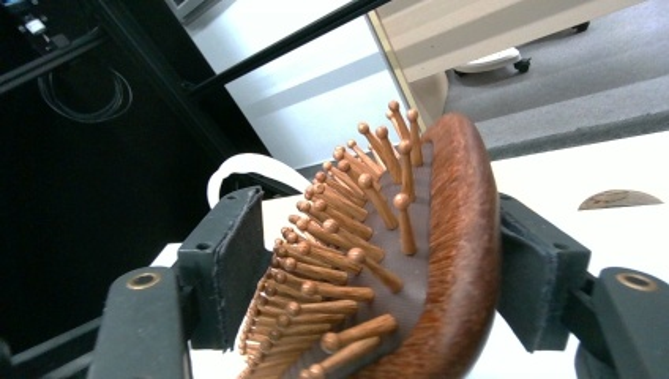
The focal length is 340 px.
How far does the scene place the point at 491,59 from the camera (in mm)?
1593

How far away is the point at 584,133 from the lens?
43.77 inches

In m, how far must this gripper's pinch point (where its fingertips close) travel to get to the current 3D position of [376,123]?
1.396

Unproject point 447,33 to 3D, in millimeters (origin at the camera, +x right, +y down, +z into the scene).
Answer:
(386, -528, 1159)

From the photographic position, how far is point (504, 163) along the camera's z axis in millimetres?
331

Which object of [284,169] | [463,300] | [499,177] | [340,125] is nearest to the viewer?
[463,300]

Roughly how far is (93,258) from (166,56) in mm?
770

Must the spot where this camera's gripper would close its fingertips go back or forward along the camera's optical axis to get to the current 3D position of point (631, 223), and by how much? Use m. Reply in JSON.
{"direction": "forward", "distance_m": 0.094}

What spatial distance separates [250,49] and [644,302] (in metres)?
1.523

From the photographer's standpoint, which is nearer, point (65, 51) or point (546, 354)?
point (546, 354)

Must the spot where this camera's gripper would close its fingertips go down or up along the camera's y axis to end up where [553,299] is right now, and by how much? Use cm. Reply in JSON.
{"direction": "down", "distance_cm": 1.9}

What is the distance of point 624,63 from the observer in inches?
49.91

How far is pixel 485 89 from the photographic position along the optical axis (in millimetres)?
1618

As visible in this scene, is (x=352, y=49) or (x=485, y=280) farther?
(x=352, y=49)

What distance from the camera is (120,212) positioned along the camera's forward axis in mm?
1261

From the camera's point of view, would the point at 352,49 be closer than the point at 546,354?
No

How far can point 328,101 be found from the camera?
57.90 inches

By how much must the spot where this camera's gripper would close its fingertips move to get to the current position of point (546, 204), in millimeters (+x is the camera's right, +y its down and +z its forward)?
(159, 5, 157)

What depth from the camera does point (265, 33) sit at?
4.383ft

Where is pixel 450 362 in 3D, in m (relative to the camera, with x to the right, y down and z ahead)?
(0.021, 0.031, 0.060)

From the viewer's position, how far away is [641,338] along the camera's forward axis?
58 millimetres

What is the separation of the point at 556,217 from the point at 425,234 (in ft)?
0.666

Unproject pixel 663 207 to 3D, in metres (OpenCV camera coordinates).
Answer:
(0.197, 0.011, 0.204)

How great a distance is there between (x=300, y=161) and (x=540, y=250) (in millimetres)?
1728

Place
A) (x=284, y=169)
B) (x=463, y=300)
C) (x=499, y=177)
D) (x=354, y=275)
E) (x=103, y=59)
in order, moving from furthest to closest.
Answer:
(x=103, y=59) > (x=499, y=177) > (x=284, y=169) > (x=354, y=275) > (x=463, y=300)

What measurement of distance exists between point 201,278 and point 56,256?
135.8 centimetres

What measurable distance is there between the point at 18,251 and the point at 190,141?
675 mm
